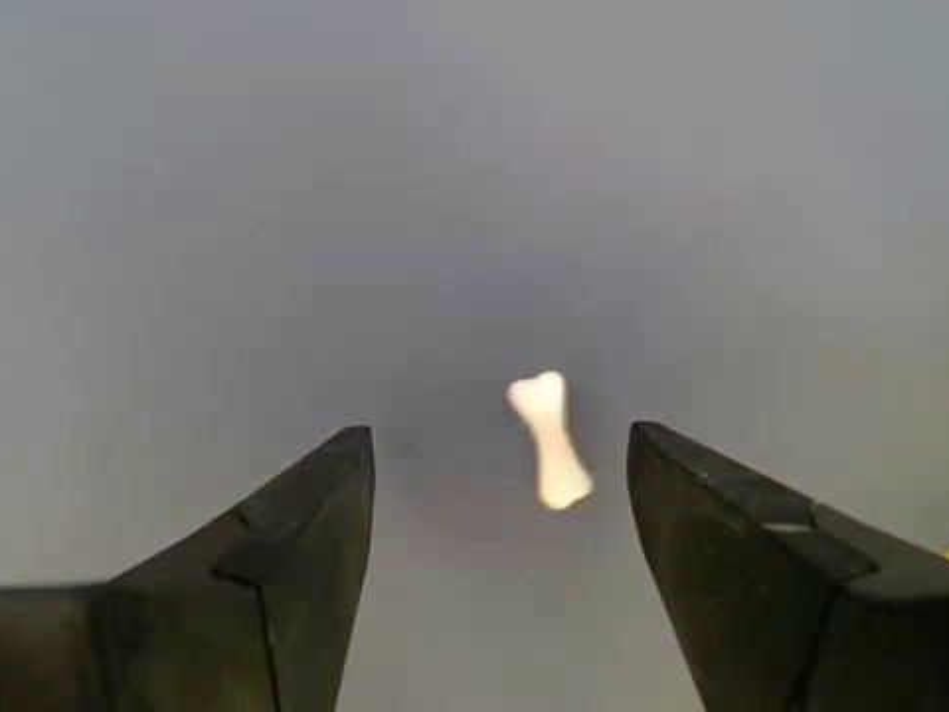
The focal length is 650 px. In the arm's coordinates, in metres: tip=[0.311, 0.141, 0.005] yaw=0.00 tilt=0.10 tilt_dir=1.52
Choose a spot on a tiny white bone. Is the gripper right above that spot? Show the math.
Tiny white bone: at (548, 440)
Spot straight below the gripper: (493, 440)
Gap right in the image ~ 0.010 m
Gap up in the image ~ 0.000 m
Image right, in the arm's axes = (cos(yaw), sin(yaw)) = (cos(0.00), sin(0.00)) = (1.000, 0.000)
Image up, in the arm's axes = (-sin(yaw), cos(yaw)) = (0.000, 1.000)
Move = gap right * image right + gap up * image up = 0.010 * (1.000, 0.000) + 0.000 * (0.000, 1.000) = (0.010, 0.000) m
Target = tip + move = (0.311, 0.141) + (0.010, 0.000) = (0.321, 0.141) m
Distance to move = sqrt(0.010**2 + 0.000**2) = 0.010 m
Lined up (within 0.02 m)? 0.010 < 0.02, so yes
